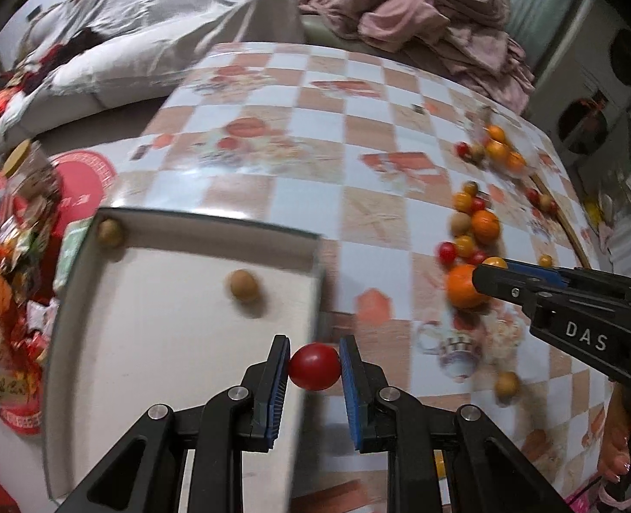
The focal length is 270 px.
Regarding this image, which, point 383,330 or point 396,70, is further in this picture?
point 396,70

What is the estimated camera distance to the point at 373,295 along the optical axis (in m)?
0.21

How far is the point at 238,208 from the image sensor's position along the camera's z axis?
9.16 inches

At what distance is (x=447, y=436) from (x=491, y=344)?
0.20m

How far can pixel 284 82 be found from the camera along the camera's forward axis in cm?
33.4

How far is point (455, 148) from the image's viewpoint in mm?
313

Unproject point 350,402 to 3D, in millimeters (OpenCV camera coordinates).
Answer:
(12, 50, 81)

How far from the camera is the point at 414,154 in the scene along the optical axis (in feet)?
0.96

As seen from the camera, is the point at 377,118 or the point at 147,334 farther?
the point at 377,118

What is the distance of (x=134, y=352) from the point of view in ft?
0.54

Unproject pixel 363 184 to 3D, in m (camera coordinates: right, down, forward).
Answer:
(0.049, -0.073, 0.260)

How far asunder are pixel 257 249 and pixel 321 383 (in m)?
0.13

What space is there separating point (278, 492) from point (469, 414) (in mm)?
157

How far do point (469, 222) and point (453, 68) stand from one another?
78.6 centimetres

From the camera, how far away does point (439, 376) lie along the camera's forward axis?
0.616 ft

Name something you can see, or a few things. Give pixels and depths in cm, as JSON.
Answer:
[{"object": "red cherry tomato", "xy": [314, 367], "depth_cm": 10.1}, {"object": "white tray", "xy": [149, 347], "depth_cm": 16.7}]

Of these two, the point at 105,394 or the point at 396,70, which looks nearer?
the point at 105,394

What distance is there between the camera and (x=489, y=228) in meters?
0.23
